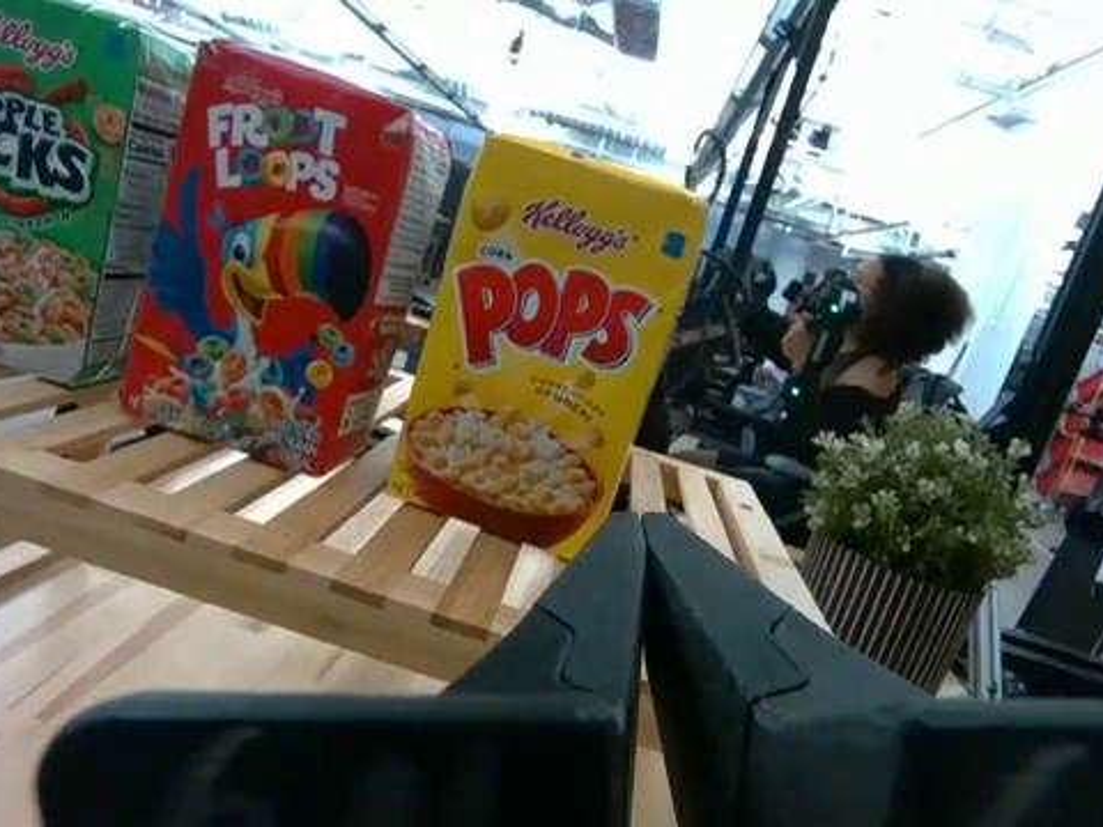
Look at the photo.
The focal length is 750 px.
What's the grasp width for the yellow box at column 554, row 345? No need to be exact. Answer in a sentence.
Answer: To grasp the yellow box at column 554, row 345, the gripper must open about 7 centimetres.
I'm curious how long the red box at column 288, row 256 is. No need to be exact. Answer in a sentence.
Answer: The length of the red box at column 288, row 256 is about 12 centimetres.
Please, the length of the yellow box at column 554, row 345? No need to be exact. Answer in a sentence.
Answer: The length of the yellow box at column 554, row 345 is about 12 centimetres.
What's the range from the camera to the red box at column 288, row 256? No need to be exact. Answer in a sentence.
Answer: Looking through the camera, the red box at column 288, row 256 is about 22 centimetres away.
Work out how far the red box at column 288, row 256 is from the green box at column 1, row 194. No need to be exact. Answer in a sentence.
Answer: The segment joining the red box at column 288, row 256 and the green box at column 1, row 194 has a length of 10 centimetres.
